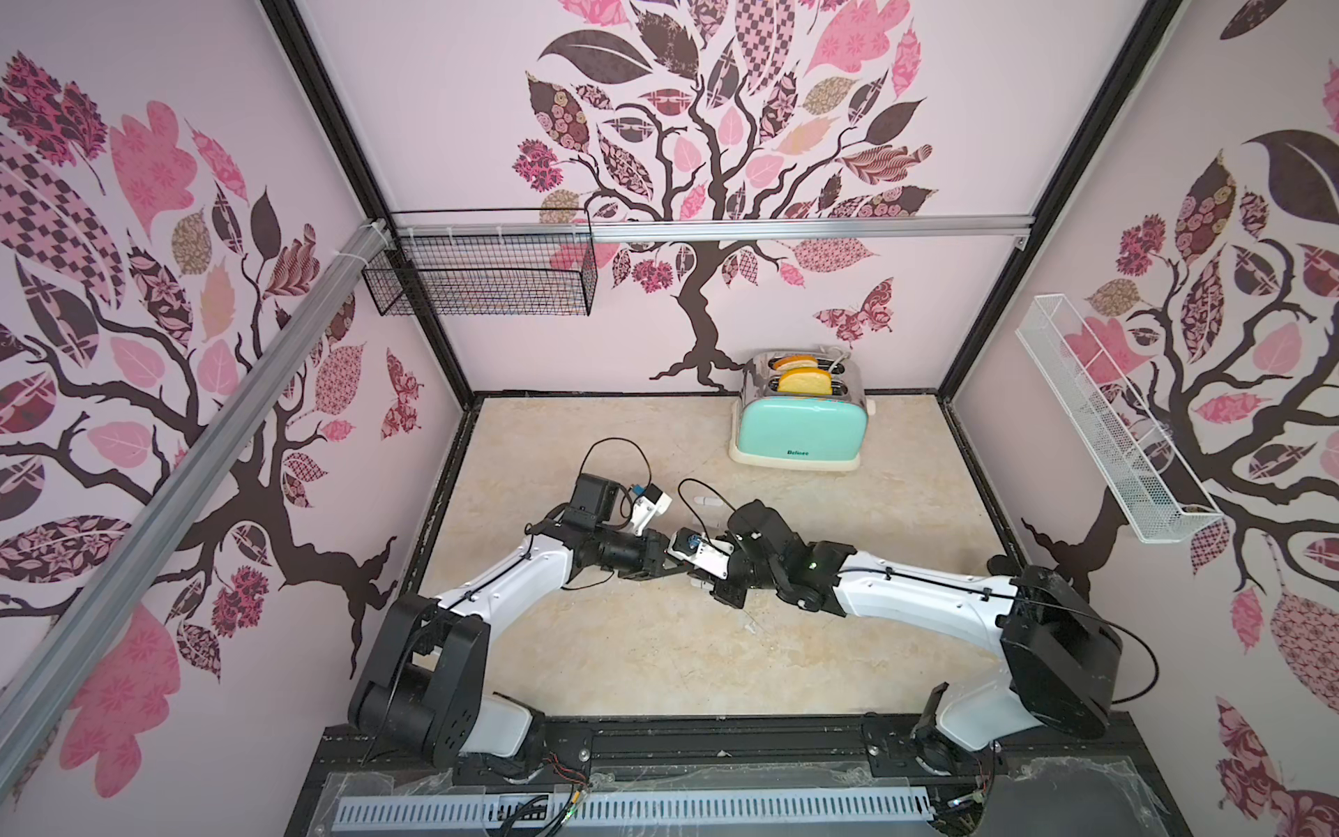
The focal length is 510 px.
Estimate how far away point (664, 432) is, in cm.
117.2
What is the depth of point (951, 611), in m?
0.489
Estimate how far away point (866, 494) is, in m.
1.051
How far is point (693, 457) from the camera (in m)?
1.113
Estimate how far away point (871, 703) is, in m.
0.803
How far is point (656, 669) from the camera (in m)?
0.837
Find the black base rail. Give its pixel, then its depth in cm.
(736, 759), 75.4 cm
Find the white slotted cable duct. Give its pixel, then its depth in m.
(863, 802), 0.716 m
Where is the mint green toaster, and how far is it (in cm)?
(795, 412), 97.1 cm
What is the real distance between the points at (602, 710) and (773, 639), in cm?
30.2
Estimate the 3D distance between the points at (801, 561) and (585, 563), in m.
0.283
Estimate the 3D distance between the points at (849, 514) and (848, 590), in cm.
48.3
